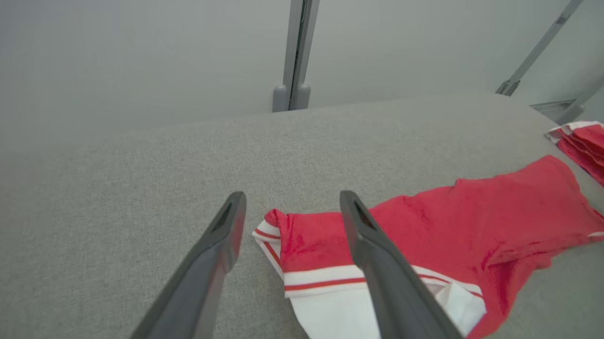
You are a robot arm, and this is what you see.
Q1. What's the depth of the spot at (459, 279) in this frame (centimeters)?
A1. 18.1cm

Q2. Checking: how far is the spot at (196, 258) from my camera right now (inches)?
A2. 2.8in

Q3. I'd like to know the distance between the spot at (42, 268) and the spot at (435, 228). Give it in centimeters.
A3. 33.3cm

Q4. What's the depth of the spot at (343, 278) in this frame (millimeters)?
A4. 173mm

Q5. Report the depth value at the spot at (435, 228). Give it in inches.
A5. 8.3in

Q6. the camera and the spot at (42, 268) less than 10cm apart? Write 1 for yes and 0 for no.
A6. 0

